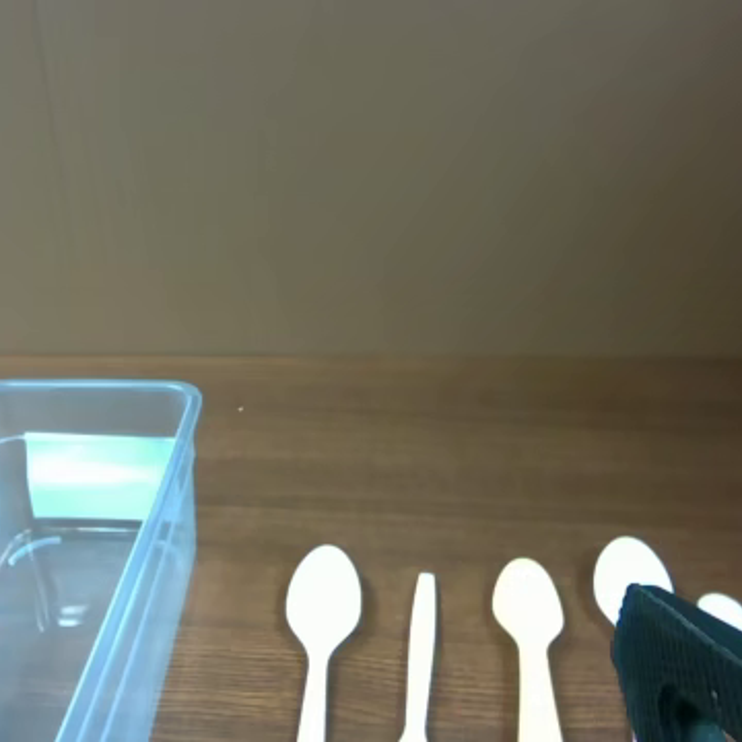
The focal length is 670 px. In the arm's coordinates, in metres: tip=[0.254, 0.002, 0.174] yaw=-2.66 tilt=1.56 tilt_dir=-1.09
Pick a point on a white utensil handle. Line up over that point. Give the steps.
White utensil handle: at (532, 710)
Going straight down, the gripper lands: below the picture
Gap right in the picture: about 0.103 m
Gap up in the picture: about 0.129 m
Picture right, in the arm's axes = (cos(yaw), sin(yaw)) = (cos(-2.66), sin(-2.66)) = (-0.886, -0.463)
Picture up, in the arm's axes = (-sin(yaw), cos(yaw)) = (0.463, -0.886)
Move = gap right * picture right + gap up * picture up = 0.103 * (-0.886, -0.463) + 0.129 * (0.463, -0.886) = (-0.032, -0.162) m
Goal = tip + move = (0.254, 0.002) + (-0.032, -0.162) = (0.222, -0.160) m
Distance to move = sqrt((-0.032)^2 + (-0.162)^2) = 0.165 m
Lined up to begin with (within 0.02 m)? 0.165 >= 0.02, so no
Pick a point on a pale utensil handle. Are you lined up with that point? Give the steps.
Pale utensil handle: at (423, 609)
Going straight down, the gripper lands: below the picture
Gap right in the picture: about 0.066 m
Gap up in the picture: about 0.190 m
Picture right, in the arm's axes = (cos(yaw), sin(yaw)) = (cos(-2.66), sin(-2.66)) = (-0.886, -0.463)
Picture up, in the arm's axes = (-sin(yaw), cos(yaw)) = (0.463, -0.886)
Move = gap right * picture right + gap up * picture up = 0.066 * (-0.886, -0.463) + 0.190 * (0.463, -0.886) = (0.029, -0.199) m
Goal = tip + move = (0.254, 0.002) + (0.029, -0.199) = (0.283, -0.197) m
Distance to move = sqrt(0.029^2 + (-0.199)^2) = 0.201 m
Lined up (within 0.02 m)? 0.201 >= 0.02, so no
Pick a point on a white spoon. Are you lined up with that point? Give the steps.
White spoon: at (322, 588)
Going straight down, the gripper lands: below the picture
Gap right in the picture: about 0.014 m
Gap up in the picture: about 0.193 m
Picture right, in the arm's axes = (cos(yaw), sin(yaw)) = (cos(-2.66), sin(-2.66)) = (-0.886, -0.463)
Picture up, in the arm's axes = (-sin(yaw), cos(yaw)) = (0.463, -0.886)
Move = gap right * picture right + gap up * picture up = 0.014 * (-0.886, -0.463) + 0.193 * (0.463, -0.886) = (0.077, -0.177) m
Goal = tip + move = (0.254, 0.002) + (0.077, -0.177) = (0.331, -0.175) m
Distance to move = sqrt(0.077^2 + (-0.177)^2) = 0.193 m
Lined up (within 0.02 m)? 0.193 >= 0.02, so no
